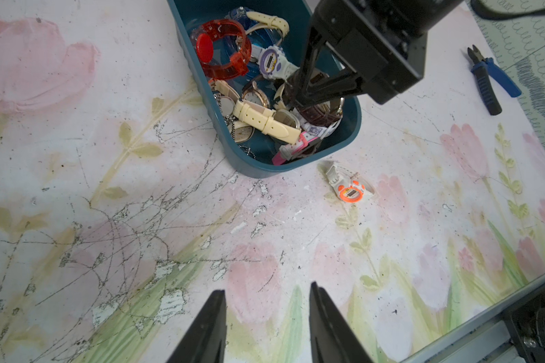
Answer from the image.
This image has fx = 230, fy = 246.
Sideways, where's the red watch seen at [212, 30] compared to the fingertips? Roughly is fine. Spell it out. left: seven centimetres
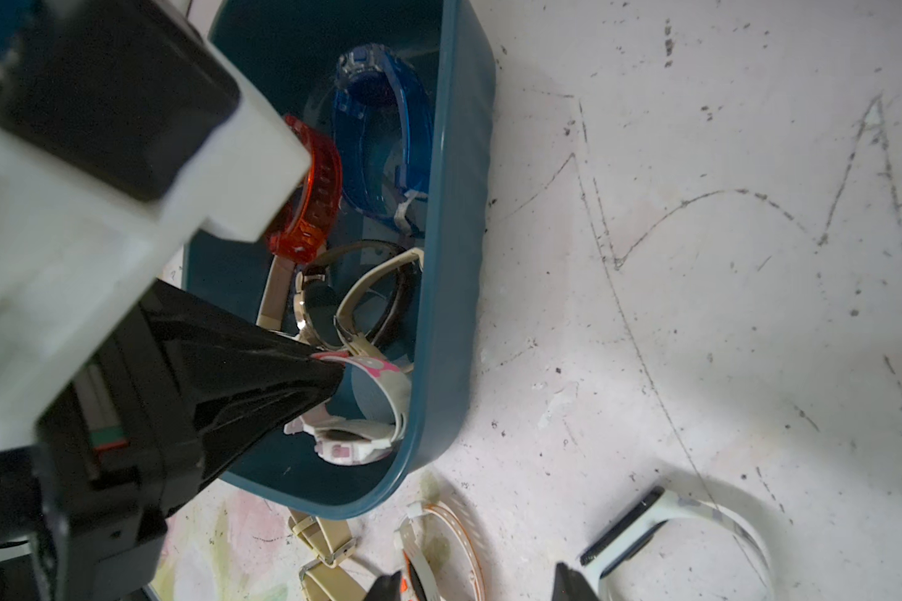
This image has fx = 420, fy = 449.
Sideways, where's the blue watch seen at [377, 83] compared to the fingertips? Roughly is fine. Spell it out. left: five centimetres
